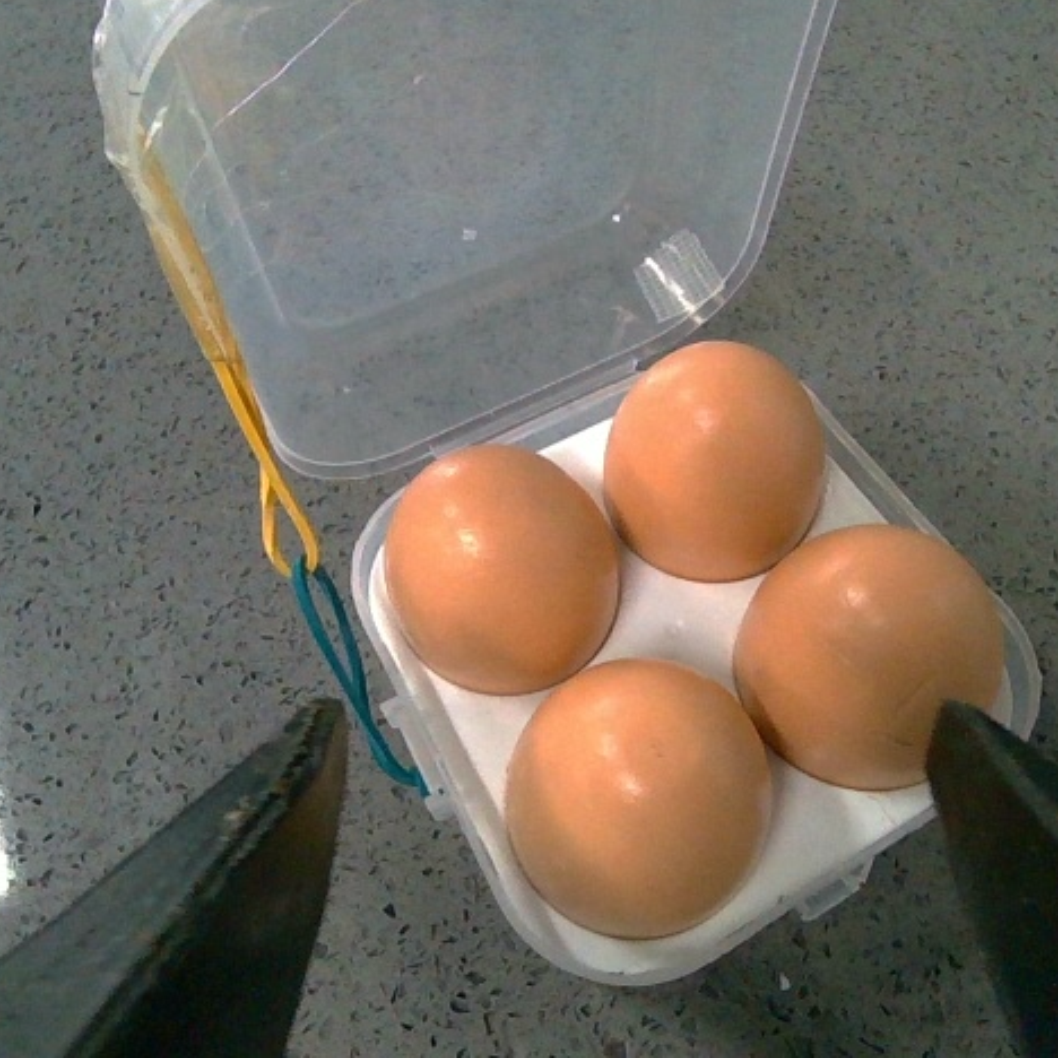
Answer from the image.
### Does the egg near (638, 799) have a width larger than 2 centimeters?
Yes.

### Could you estimate how far the box near (821, 866) is from the camera (cm)?
The scene depth at the box near (821, 866) is 14.2 centimeters.

### Please determine how far apart the box near (821, 866) and the egg near (638, 799) are. Report lengths in cm.
Going straight from the box near (821, 866) to the egg near (638, 799) covers 3.7 centimeters.

### How far does the camera sit from the egg near (638, 799) (cm)?
From the viewpoint of this photo, the egg near (638, 799) is 12.7 centimeters away.

